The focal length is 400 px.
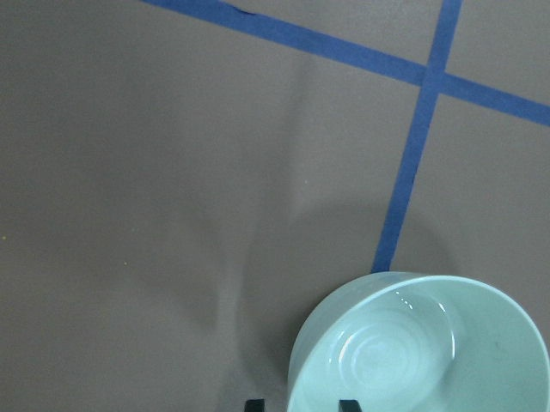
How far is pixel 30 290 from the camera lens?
0.177 metres

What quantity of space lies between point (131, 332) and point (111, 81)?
114 mm

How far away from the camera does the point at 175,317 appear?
0.189m

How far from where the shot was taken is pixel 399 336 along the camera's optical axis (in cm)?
20.5

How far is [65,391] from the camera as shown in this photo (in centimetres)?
18.6

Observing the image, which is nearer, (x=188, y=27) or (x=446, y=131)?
(x=188, y=27)

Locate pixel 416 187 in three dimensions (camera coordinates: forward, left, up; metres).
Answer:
(0.199, -0.071, 0.010)

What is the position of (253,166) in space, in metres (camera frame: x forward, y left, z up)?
(0.185, 0.010, 0.019)

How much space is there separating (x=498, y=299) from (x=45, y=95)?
0.208 metres

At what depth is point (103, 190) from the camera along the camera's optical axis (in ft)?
0.577

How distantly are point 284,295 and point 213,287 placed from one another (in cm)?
3.5

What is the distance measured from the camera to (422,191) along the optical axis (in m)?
0.200

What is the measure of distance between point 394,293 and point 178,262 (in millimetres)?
107

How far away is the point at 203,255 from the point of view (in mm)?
187

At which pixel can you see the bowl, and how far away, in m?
(421,344), 0.207 m

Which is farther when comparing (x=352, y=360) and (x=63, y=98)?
(x=352, y=360)

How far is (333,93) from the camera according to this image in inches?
7.32
